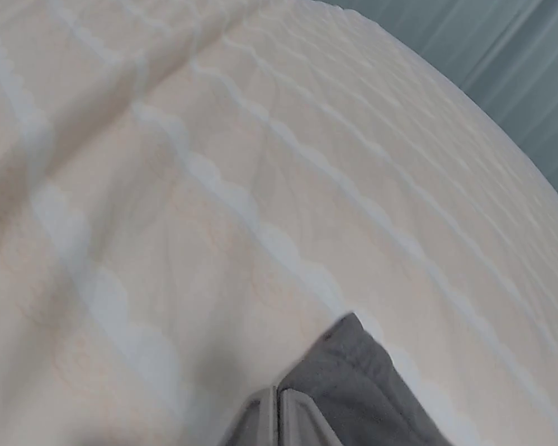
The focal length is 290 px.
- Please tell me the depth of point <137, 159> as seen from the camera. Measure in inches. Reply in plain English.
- The z-distance from the camera to point <137, 159> is 5.2 in.
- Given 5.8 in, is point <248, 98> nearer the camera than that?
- no
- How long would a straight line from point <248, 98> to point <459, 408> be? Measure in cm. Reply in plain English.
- Point <248, 98> and point <459, 408> sit about 24.2 cm from each other.
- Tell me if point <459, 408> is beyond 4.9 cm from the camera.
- yes
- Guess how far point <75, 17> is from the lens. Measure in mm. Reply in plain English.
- The estimated depth of point <75, 17> from the camera is 202 mm.
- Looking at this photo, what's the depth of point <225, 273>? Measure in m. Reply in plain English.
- Looking through the camera, point <225, 273> is about 0.117 m away.
